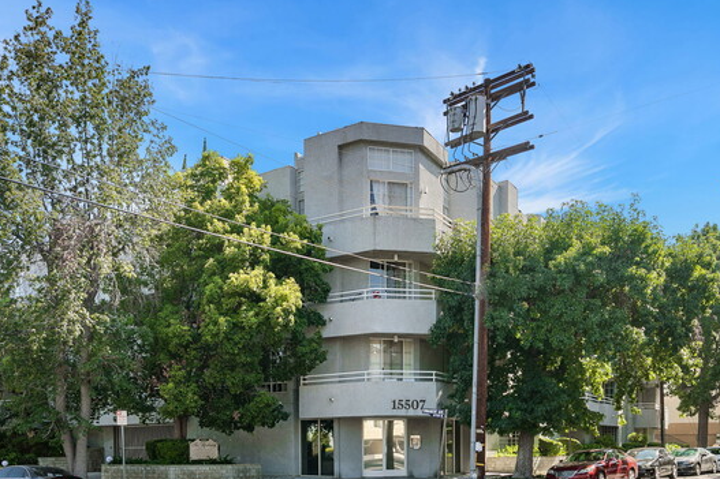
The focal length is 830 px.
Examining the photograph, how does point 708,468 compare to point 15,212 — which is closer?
point 15,212

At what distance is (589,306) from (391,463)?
10236 mm

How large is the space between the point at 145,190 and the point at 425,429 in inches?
569

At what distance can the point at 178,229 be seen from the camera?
32043 mm

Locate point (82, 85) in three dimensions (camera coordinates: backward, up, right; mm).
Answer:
(-27979, 5240, -9415)

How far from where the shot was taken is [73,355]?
28.9 m

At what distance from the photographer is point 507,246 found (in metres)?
29.9

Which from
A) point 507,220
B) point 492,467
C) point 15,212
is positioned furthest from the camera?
point 492,467

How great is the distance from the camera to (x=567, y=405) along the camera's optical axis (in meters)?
31.2

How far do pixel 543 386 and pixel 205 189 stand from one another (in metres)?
14.8

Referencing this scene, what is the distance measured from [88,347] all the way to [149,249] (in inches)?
171

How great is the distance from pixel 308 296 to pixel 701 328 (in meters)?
21.9

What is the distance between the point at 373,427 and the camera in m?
32.5

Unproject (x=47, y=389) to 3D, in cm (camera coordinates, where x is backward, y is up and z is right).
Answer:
(-2924, -535, -1114)

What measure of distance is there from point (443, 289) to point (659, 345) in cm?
827

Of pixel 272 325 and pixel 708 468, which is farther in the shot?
pixel 708 468

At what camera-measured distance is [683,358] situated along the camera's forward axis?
32877mm

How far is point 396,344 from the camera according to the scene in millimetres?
33372

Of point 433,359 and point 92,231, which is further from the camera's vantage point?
point 433,359

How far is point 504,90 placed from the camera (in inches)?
1114

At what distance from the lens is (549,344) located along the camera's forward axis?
2983 centimetres

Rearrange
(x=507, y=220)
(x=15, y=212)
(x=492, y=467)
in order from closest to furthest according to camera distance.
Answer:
(x=15, y=212) → (x=507, y=220) → (x=492, y=467)

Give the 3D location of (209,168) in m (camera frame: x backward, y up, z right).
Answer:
(-32.46, 2.79, -5.91)
